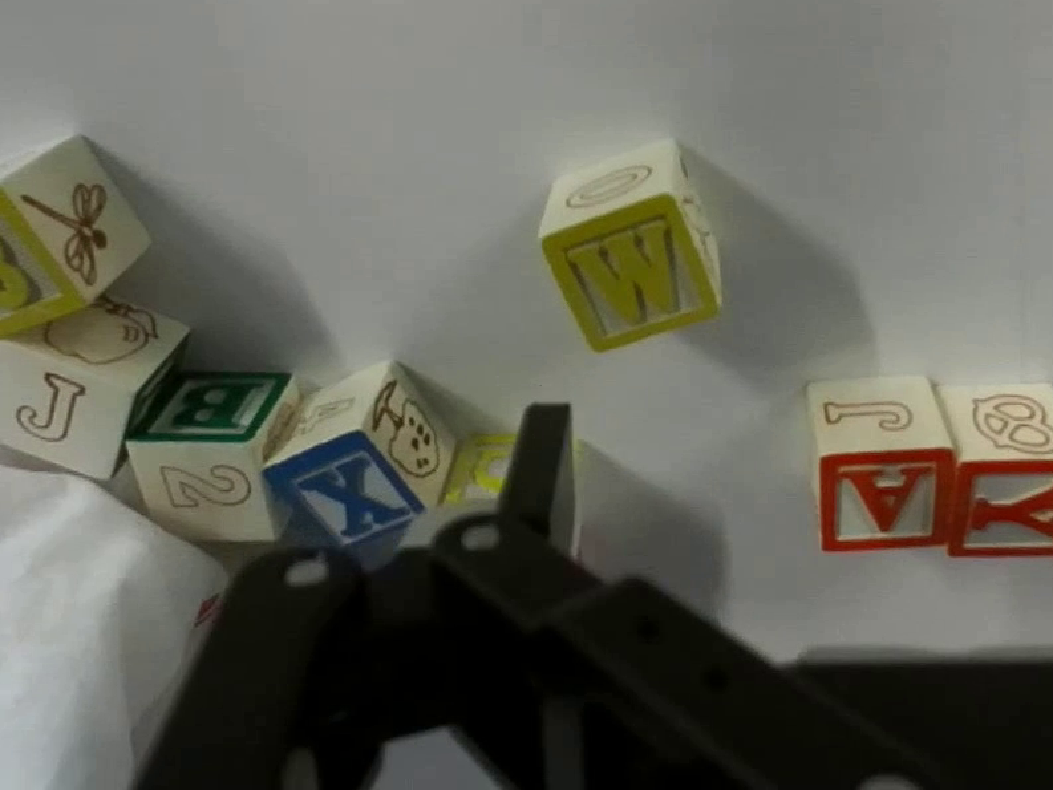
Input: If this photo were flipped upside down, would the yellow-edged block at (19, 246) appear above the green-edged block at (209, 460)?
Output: no
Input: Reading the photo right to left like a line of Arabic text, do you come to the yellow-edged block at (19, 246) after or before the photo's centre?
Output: after
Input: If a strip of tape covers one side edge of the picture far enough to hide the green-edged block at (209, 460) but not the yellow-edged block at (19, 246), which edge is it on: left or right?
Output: right
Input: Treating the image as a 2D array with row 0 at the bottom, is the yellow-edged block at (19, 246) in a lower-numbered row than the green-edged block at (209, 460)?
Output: no
